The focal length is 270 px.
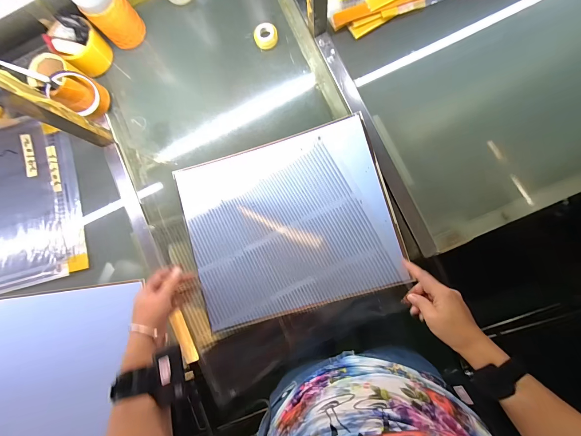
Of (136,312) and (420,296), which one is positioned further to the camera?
(420,296)

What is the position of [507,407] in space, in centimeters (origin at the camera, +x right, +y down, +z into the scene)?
(27.8, 24.1, 34.0)

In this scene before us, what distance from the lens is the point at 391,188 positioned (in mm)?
514

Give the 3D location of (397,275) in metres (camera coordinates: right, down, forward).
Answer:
(0.192, 0.102, 0.479)

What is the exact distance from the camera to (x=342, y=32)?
554 millimetres

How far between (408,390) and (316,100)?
19.93 inches

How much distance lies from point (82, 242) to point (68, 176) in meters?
0.152

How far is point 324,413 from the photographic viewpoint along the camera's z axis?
299mm

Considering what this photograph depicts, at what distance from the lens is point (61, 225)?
0.574m

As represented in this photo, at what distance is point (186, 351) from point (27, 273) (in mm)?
381

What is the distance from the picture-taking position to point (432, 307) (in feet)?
1.383

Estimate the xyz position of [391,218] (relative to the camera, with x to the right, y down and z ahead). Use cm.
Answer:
(18.9, 0.1, 49.9)

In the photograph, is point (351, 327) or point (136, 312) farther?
point (351, 327)

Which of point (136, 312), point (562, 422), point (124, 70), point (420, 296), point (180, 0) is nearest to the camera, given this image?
point (562, 422)

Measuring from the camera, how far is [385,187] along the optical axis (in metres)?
0.505

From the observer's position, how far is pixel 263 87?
0.565 meters

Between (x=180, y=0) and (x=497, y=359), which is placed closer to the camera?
(x=497, y=359)

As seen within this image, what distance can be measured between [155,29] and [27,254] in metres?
0.567

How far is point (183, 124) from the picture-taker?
0.573 metres

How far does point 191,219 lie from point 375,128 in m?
0.404

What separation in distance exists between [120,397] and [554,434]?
20.24 inches

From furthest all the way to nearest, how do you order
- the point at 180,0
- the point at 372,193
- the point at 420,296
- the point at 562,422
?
the point at 180,0 > the point at 372,193 > the point at 420,296 > the point at 562,422

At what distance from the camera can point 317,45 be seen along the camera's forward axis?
55.4cm
